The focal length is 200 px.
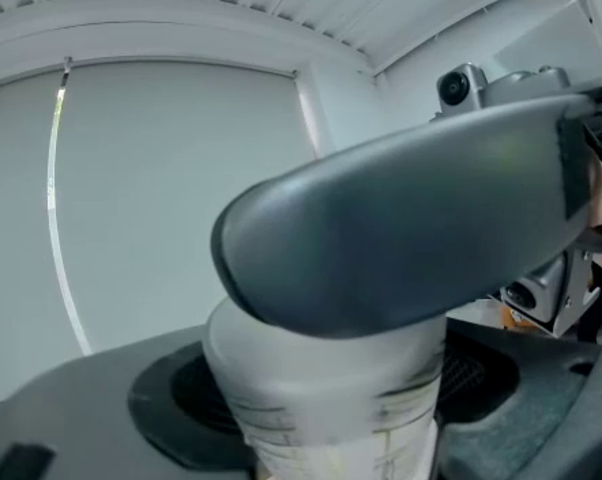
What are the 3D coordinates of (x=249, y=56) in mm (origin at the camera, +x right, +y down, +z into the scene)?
(-456, -1449, 1267)

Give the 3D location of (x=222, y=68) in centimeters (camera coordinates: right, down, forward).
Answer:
(-64.6, -129.5, 124.1)

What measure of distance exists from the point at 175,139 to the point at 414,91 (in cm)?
236.1

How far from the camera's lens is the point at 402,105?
1.88 m

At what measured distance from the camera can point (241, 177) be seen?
4.344 feet

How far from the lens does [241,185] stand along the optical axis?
1324mm

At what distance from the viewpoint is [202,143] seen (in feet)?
3.89

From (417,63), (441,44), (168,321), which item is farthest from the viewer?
(417,63)

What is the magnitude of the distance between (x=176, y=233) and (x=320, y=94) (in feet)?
4.97

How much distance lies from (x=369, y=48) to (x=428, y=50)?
66.0 cm

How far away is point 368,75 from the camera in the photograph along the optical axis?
1902mm

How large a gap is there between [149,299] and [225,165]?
91.9cm

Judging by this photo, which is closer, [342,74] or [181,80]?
[181,80]

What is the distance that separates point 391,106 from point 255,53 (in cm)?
162.4

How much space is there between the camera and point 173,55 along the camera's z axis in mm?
1006

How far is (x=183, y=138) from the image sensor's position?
112.0 cm

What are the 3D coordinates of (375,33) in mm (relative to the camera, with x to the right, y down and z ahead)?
(698, -2107, 1397)

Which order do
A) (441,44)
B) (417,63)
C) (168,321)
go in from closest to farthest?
(168,321), (441,44), (417,63)

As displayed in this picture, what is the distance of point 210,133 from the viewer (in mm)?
1213

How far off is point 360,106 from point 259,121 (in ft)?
3.55

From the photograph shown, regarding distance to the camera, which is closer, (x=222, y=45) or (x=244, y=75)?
(x=222, y=45)

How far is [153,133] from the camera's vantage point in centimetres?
102.0
